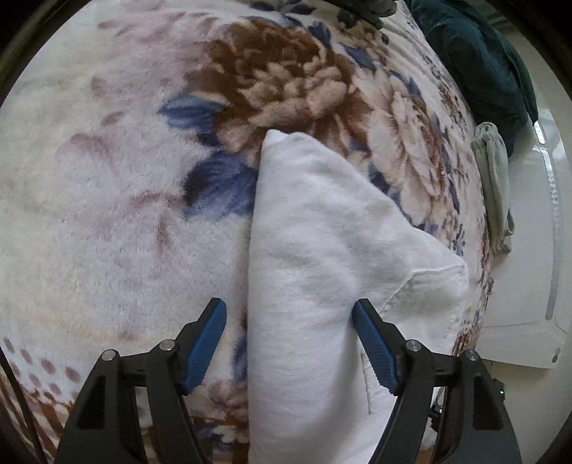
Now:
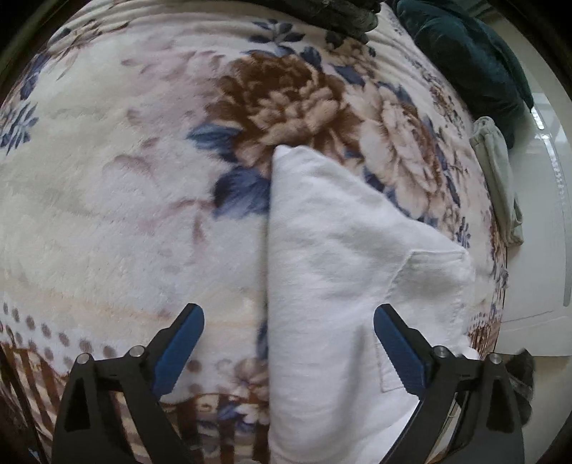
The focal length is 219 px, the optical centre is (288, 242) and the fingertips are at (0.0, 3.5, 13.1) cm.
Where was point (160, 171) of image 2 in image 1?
[121, 155]
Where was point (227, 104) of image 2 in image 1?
[214, 73]
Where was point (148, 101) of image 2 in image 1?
[118, 67]
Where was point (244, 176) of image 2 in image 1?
[226, 164]
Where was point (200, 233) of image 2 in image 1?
[165, 239]
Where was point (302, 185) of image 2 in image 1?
[298, 182]
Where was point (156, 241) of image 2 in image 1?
[112, 247]
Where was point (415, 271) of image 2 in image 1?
[414, 292]
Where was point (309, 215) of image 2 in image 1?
[303, 218]
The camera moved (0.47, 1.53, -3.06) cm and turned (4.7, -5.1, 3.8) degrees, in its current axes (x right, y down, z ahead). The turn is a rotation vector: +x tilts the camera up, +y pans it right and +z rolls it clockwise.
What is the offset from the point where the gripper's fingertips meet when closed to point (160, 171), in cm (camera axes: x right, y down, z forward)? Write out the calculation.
In image 1: (121, 155)
Lens distortion: too large to triangulate
Estimated depth ≈ 12.0 cm
Right of the camera ≈ -8.3 cm
Down from the camera ≈ -4.6 cm
Offset = (right, down, depth) - fingertips = (-8.3, -4.6, 12.0) - (0.0, 3.5, 13.1) = (-8.3, -8.1, -1.1) cm
Would closing now pinch that exact spot? no
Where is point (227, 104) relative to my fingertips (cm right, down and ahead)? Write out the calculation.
In image 1: (214, 73)
Lens distortion: too large to triangulate
Estimated depth ≈ 14.3 cm
Right of the camera ≈ -4.8 cm
Down from the camera ≈ -10.9 cm
Offset = (right, down, depth) - fingertips = (-4.8, -10.9, 14.3) - (0.0, 3.5, 13.1) = (-4.8, -14.4, 1.2) cm
Would closing now pinch that exact spot? no
